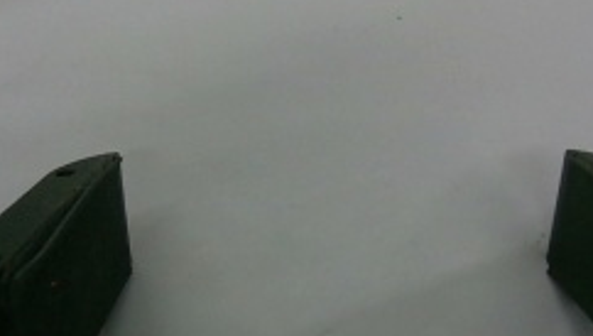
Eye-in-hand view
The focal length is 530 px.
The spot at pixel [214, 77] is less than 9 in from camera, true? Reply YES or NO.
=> YES
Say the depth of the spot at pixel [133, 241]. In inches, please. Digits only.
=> 4.4
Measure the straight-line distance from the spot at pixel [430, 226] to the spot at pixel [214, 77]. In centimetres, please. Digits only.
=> 6.0
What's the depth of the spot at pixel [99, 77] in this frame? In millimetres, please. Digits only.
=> 126
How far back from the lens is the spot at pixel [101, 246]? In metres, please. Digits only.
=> 0.084
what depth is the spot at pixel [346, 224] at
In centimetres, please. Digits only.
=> 11.1
